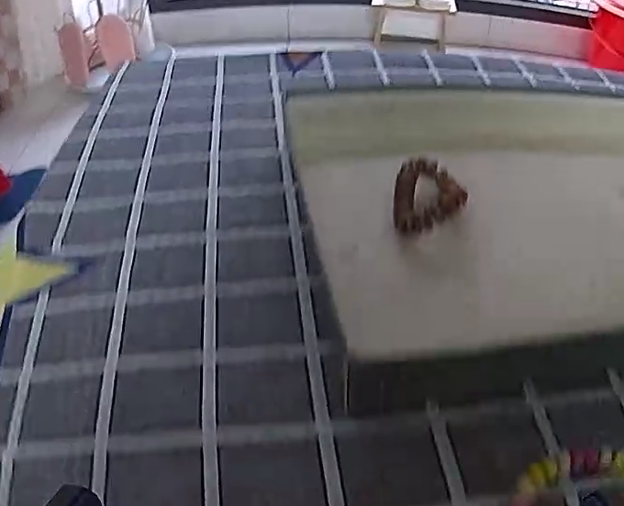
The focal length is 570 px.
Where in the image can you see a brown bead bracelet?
(429, 196)

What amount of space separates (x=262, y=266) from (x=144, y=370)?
0.255 feet

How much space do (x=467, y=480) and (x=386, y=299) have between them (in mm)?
91

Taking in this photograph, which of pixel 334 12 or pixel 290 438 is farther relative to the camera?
pixel 334 12

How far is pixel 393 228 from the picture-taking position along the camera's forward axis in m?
0.287

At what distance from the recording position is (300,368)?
8.89 inches

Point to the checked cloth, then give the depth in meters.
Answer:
[185,397], 0.215 meters

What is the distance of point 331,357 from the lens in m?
0.230

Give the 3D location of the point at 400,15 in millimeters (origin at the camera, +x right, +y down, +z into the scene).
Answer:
(291, -825, 1809)

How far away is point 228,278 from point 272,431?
0.284 ft

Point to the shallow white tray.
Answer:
(332, 250)

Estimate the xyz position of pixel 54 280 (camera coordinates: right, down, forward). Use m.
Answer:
(-0.131, 0.011, 0.267)

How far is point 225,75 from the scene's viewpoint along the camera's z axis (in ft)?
1.443

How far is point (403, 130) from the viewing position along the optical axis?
35.4 cm

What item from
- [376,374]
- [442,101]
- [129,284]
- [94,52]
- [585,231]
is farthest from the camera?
[94,52]

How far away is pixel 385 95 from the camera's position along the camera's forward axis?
13.67 inches

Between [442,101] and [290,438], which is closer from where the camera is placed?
[290,438]

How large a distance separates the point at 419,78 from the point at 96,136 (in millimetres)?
250

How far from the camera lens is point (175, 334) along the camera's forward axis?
9.45 inches

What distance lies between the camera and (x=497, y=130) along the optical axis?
0.361m
